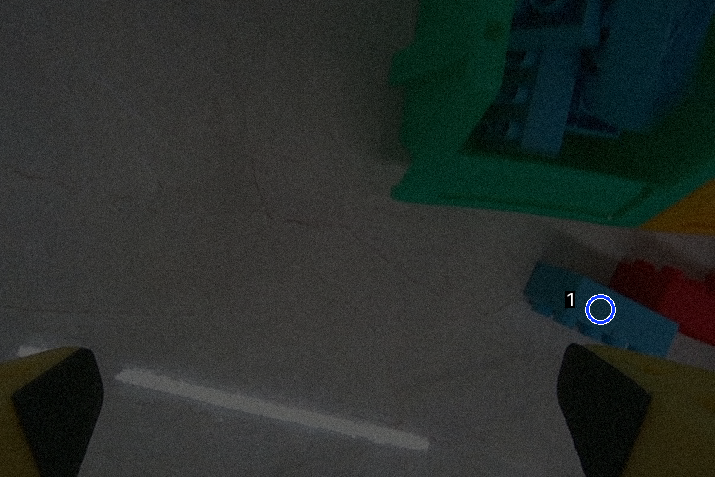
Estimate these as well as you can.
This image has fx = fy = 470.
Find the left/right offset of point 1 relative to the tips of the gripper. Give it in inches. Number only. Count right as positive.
4.9
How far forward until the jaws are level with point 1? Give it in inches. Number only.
3.9
